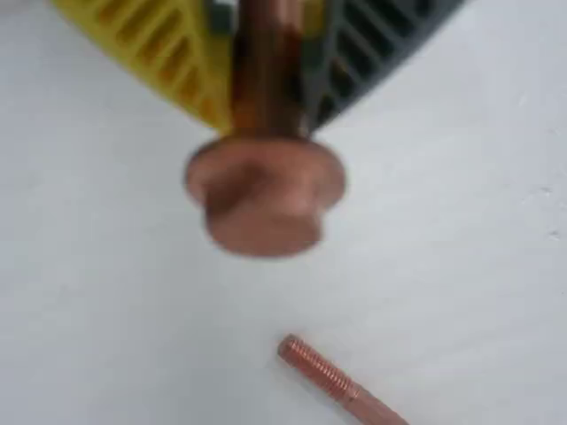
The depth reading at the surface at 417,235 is 10 inches.
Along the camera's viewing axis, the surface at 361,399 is 10 inches out.
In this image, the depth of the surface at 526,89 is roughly 10 inches.
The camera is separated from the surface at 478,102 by 11 inches.
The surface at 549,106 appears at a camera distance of 10 inches.
